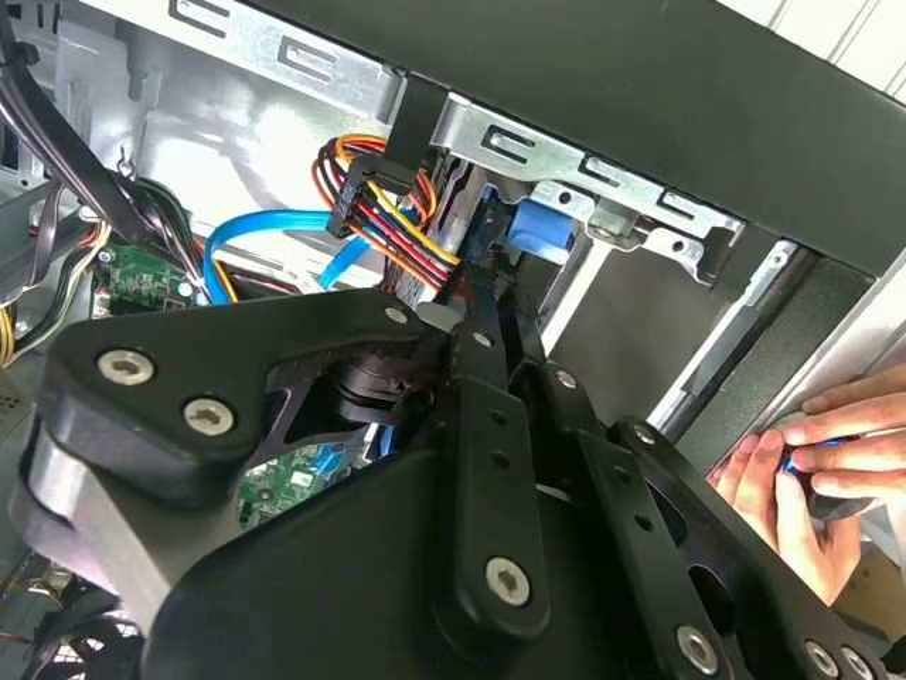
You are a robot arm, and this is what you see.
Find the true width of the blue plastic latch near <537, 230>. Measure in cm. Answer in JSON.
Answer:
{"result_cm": 1.6}
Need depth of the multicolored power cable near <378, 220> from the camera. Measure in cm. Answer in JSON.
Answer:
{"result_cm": 15.6}
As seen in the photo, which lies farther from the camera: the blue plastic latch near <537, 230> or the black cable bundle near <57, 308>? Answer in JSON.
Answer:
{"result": "black cable bundle"}
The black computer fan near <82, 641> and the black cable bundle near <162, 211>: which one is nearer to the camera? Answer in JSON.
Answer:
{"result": "black cable bundle"}
